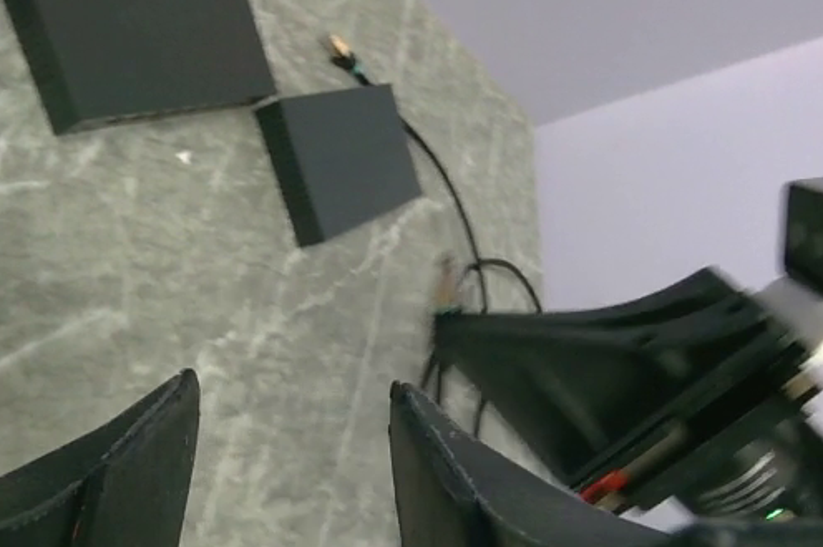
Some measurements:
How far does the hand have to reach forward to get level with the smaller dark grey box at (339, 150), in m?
0.311 m
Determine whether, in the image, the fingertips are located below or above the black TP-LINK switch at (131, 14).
Below
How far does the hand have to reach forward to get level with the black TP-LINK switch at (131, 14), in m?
0.252 m
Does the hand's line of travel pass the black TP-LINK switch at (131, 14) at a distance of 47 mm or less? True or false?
False
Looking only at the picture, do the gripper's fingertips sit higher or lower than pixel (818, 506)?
Higher
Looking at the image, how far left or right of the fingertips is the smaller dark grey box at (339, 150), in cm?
Right by 1.6 cm
